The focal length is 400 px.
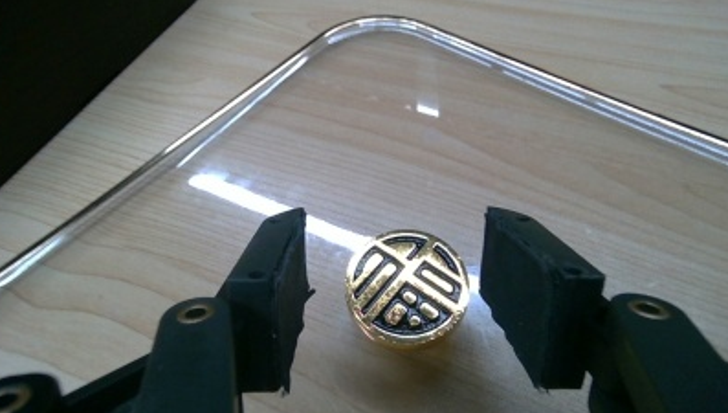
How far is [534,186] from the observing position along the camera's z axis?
15.4 cm

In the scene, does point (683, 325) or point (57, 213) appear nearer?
point (683, 325)

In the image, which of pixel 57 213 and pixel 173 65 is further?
pixel 173 65

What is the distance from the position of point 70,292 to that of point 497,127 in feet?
0.60

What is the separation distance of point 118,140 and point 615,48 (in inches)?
9.62

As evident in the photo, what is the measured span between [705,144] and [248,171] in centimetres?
18.5

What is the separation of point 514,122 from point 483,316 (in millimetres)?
89

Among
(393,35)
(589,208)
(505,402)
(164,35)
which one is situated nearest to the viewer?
(505,402)

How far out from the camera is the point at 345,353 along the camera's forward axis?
12.5cm

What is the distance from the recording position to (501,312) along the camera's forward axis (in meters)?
0.09

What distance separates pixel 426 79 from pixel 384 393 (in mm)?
141

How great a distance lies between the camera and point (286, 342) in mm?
77

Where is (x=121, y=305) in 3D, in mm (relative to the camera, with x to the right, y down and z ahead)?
(-87, 36, 142)

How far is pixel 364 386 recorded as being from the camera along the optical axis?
12.0 centimetres

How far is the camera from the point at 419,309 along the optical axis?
8.9 cm

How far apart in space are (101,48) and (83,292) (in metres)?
0.13

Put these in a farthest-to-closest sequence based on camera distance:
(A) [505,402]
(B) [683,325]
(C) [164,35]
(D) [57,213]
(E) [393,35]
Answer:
(C) [164,35] → (E) [393,35] → (D) [57,213] → (A) [505,402] → (B) [683,325]

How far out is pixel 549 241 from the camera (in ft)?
0.27

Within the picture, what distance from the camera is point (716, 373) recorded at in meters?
0.05

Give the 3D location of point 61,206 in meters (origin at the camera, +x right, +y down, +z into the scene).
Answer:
(-0.131, 0.000, 0.170)

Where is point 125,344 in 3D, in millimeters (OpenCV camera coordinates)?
(-81, 47, 133)

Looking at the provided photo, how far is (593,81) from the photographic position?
0.18 m

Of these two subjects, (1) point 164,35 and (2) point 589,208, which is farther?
(1) point 164,35
